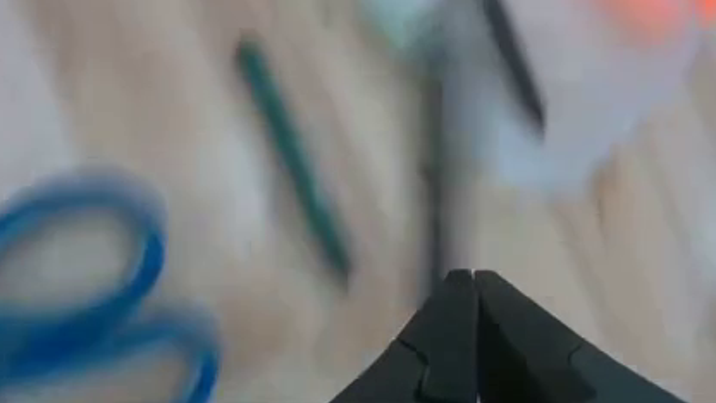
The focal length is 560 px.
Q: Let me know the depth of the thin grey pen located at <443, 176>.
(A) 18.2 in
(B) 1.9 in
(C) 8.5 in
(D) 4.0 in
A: C
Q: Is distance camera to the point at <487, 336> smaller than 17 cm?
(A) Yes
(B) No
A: A
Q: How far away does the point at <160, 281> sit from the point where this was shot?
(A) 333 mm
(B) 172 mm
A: B
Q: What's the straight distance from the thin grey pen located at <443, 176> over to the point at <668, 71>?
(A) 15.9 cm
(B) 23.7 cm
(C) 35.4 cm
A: A
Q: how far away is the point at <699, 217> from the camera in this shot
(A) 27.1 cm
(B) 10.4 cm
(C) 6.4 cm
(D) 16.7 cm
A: A
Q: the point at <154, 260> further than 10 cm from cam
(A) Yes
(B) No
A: A
